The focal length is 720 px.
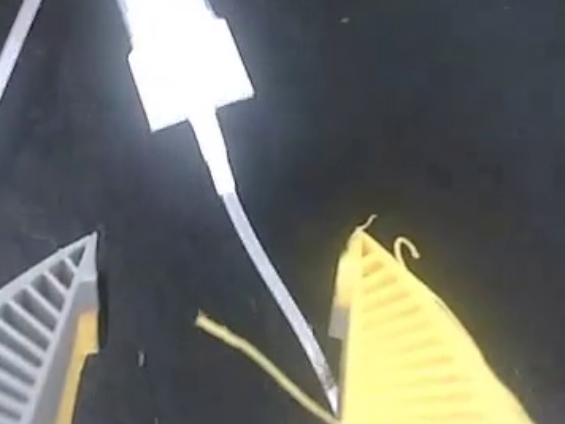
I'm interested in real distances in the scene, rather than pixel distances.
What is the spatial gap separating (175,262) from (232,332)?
2.1 centimetres

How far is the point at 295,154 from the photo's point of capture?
0.168 m

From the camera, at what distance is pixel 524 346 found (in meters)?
0.176

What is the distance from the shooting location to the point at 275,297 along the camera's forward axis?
0.560ft

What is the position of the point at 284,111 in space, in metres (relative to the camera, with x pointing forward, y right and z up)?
(0.167, 0.001, 0.023)

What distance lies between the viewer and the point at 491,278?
0.571ft

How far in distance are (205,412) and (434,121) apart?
85 mm

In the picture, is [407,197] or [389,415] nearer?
[389,415]

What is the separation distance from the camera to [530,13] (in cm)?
17.0

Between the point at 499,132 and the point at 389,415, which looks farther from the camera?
the point at 499,132

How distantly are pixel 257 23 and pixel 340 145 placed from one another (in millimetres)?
34

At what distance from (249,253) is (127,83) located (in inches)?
1.92

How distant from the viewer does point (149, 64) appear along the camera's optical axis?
0.156 m

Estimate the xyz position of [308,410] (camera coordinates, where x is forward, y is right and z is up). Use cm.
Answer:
(17.4, 0.6, -4.6)

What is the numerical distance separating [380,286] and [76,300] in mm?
49

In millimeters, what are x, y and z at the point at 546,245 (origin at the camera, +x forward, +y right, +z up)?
(175, 59, -7)

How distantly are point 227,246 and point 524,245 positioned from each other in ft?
0.219

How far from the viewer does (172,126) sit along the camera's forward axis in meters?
0.165

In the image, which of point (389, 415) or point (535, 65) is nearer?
point (389, 415)

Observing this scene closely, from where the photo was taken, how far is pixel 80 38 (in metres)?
0.162

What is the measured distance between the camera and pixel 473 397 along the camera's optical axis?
98 mm
